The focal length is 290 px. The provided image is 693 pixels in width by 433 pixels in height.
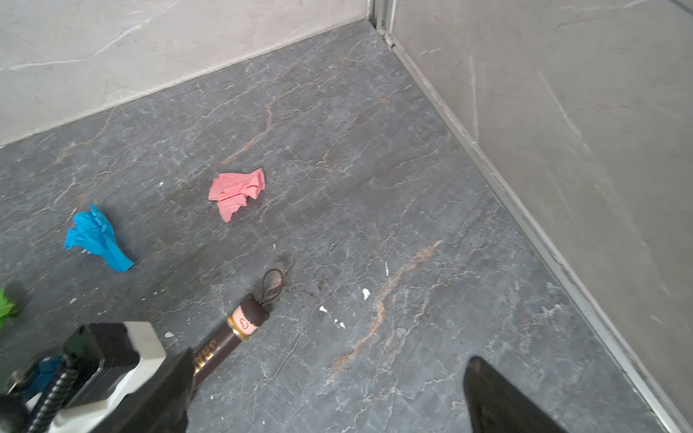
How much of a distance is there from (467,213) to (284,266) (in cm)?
21.4

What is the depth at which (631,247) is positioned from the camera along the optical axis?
0.285 meters

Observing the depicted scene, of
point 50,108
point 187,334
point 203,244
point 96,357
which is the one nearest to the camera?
point 96,357

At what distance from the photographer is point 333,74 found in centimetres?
42.1

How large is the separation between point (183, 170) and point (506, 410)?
15.57 inches

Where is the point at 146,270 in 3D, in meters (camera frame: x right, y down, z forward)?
(-0.228, 0.056, 0.313)

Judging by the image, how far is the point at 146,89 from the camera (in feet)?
1.391

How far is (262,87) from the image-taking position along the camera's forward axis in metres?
0.414

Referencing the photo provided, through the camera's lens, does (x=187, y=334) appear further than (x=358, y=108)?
No

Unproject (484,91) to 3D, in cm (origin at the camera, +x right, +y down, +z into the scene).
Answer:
(17.8, -15.2, 37.7)

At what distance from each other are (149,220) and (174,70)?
240mm

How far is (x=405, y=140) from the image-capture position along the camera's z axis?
37.2cm

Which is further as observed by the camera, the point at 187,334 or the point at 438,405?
the point at 187,334

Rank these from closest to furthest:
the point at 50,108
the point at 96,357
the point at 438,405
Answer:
1. the point at 96,357
2. the point at 438,405
3. the point at 50,108

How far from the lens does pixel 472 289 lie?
0.303 meters

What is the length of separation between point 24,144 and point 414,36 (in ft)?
1.995

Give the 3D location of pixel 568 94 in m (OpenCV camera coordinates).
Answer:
(0.214, -0.111, 0.287)

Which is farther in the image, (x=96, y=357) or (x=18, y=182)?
(x=18, y=182)

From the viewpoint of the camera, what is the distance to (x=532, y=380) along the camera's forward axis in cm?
27.3

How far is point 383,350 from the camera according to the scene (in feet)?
0.926

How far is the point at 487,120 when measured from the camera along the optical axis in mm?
389

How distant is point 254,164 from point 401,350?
0.870 feet

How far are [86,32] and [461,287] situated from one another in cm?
54.2
